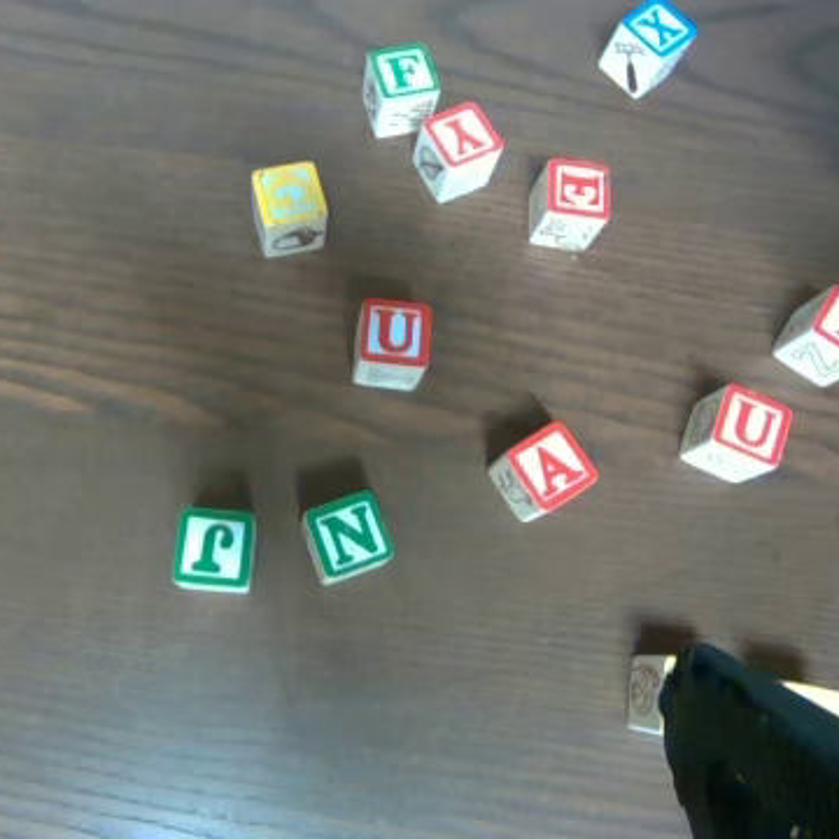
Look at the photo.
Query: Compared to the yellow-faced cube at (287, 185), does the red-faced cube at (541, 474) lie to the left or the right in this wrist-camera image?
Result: right
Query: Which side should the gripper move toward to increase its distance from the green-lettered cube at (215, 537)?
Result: right
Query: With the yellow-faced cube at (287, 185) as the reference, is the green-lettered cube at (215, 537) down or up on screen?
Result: down
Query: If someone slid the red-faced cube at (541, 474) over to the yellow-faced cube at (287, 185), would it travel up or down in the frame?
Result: up
